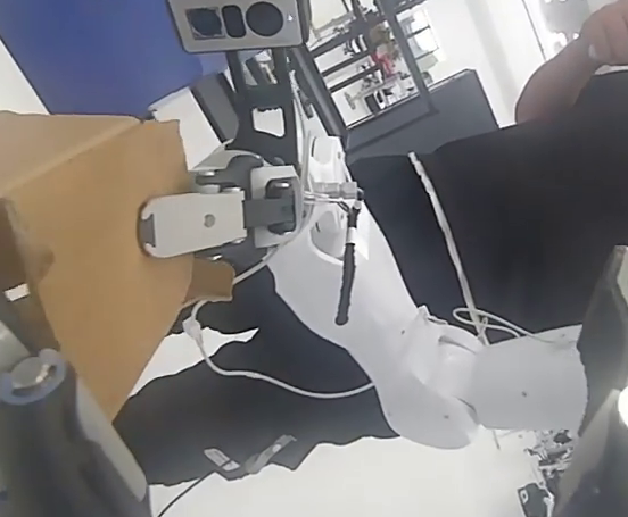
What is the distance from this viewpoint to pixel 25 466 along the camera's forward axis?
7.4 cm

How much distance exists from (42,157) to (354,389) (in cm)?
67.1

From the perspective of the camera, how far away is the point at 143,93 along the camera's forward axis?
676 millimetres

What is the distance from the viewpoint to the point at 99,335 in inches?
6.57

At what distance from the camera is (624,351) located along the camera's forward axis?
95 mm

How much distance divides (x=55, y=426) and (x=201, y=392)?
2.812 ft

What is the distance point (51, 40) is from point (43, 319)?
618 millimetres

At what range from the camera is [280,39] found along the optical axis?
0.874ft

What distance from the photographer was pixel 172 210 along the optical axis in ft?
0.64

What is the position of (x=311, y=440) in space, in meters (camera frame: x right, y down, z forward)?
(-0.004, 0.281, 0.858)

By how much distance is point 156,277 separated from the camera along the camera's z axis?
203 mm

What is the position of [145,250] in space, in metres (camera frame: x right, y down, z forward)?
(-0.058, -0.003, 0.191)

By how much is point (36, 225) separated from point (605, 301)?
0.13 meters

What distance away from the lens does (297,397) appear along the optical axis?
814mm

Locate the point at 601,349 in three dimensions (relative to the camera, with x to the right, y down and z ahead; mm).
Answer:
(58, 18, 107)

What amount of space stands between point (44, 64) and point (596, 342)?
0.71 meters

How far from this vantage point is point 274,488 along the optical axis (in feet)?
6.80
